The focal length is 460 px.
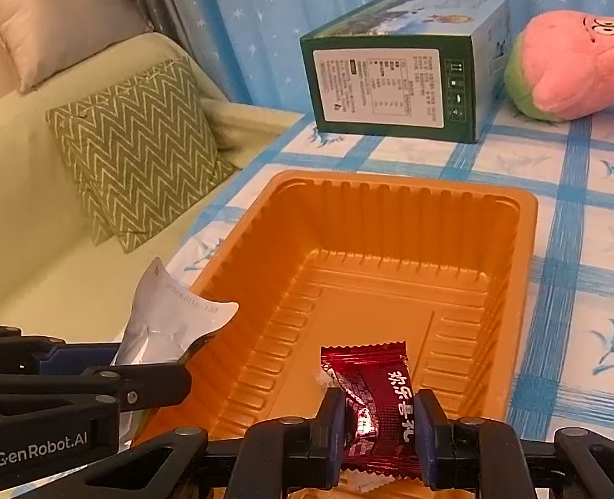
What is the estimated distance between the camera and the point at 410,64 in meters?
0.467

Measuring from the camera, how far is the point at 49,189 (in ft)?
3.634

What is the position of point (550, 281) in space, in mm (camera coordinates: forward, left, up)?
(322, -184, -23)

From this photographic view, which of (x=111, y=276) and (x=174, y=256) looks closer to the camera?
(x=174, y=256)

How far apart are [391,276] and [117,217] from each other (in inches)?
36.20

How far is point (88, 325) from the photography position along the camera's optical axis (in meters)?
0.952

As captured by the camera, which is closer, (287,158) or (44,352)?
(44,352)

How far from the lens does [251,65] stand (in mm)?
1278

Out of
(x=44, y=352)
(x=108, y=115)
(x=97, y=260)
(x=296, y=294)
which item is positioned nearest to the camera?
(x=44, y=352)

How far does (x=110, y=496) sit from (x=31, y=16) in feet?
4.612

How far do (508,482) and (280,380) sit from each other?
0.268 metres

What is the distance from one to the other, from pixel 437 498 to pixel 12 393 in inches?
8.38

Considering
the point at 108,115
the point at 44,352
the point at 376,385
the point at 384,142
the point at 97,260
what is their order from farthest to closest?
the point at 97,260, the point at 108,115, the point at 384,142, the point at 44,352, the point at 376,385

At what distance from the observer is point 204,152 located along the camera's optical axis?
1.208m

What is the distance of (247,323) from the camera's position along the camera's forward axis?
346 mm

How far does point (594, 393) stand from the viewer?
0.246 m

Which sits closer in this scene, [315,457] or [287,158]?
[315,457]

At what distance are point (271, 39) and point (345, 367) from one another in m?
1.194

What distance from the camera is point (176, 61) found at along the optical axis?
3.781ft

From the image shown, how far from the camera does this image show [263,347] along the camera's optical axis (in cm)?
34.7

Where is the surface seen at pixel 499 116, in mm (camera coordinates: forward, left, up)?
(529, -231, 168)

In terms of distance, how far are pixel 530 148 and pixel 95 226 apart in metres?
1.067

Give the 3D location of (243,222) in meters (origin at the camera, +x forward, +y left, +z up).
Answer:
(0.361, 0.049, 0.021)
